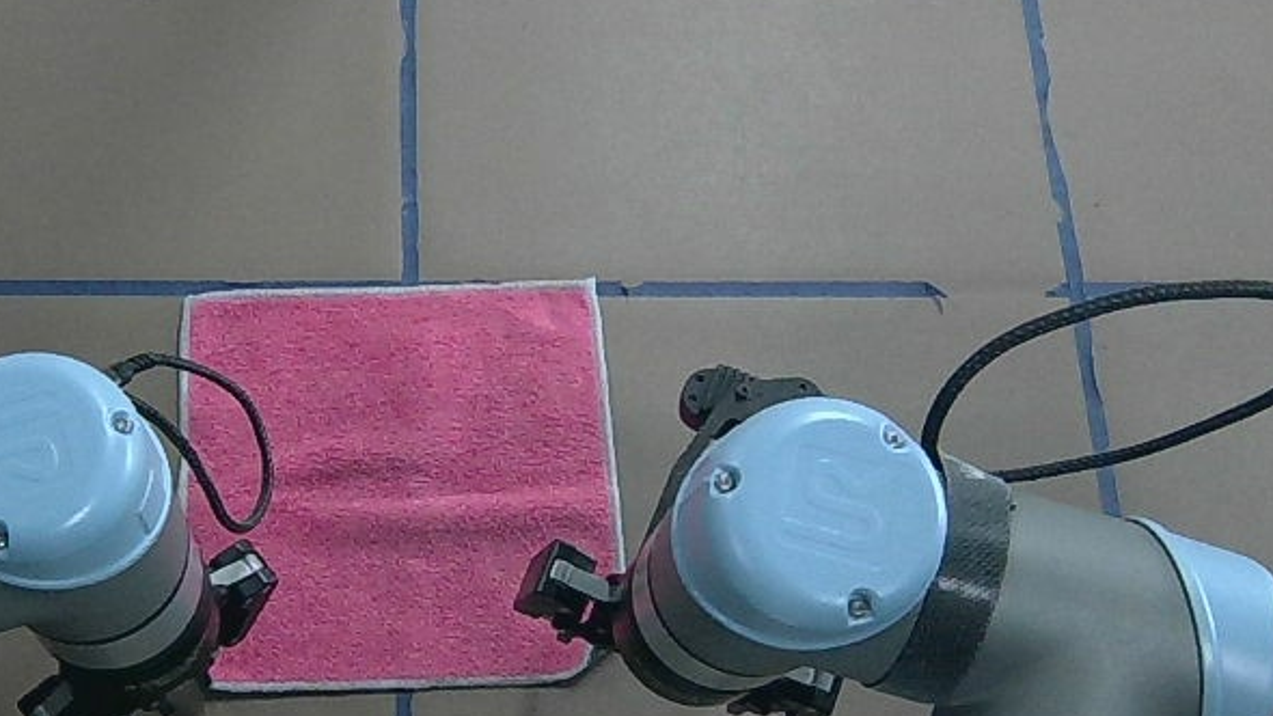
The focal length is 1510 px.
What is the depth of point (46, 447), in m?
0.483
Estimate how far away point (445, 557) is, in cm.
83.2
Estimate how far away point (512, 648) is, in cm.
81.7
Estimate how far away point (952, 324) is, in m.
0.898
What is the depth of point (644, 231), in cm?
91.0
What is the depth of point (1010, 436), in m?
0.865
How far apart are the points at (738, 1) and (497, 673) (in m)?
0.471
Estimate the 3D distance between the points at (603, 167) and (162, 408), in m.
0.307
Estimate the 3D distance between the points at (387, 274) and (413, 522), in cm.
15.9
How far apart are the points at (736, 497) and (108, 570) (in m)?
0.211
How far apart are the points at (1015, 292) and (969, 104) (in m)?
0.131
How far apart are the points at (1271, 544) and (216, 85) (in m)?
0.678
